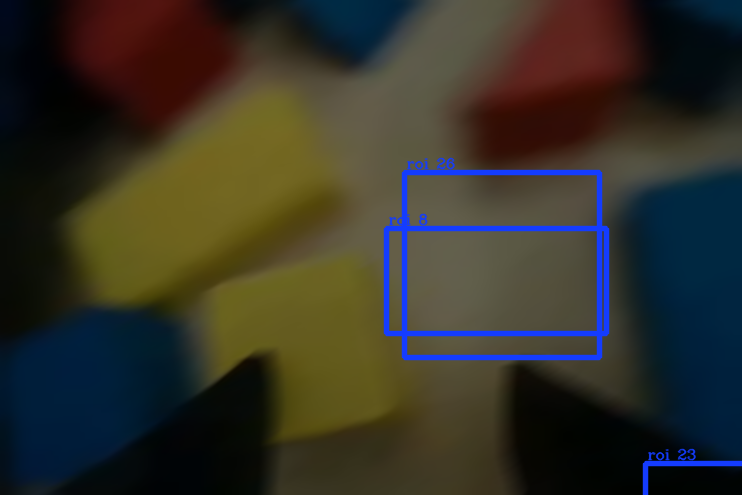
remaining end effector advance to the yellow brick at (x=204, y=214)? Approximately 2.9 cm
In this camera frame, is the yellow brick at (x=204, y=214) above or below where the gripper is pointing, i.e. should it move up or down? Up
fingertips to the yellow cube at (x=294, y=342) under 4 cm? Yep
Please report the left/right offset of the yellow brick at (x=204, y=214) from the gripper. Left: 3.8 cm
